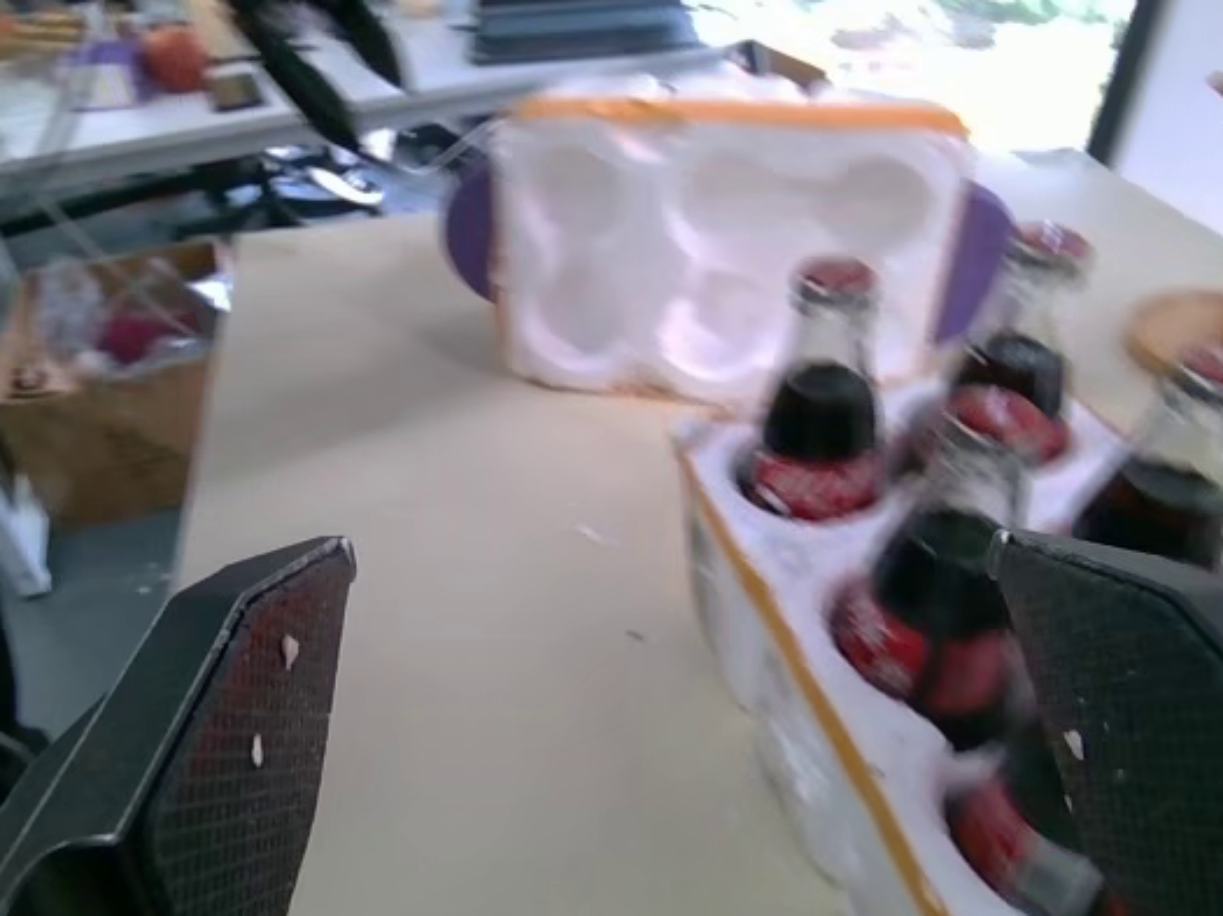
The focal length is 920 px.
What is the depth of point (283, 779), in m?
0.08
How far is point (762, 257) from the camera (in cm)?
52.0
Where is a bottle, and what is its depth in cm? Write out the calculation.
Location: (816, 469)
Endpoints: (805, 518), (866, 264)
Apparent size = sqrt((866 - 805)^2 + (518 - 264)^2) = 261 px
Physical size ≈ 9.7 cm
Distance from the camera = focal length * physical size / apparent size = 920 * 9.7 / 261 = 34.2 cm
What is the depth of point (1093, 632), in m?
0.08
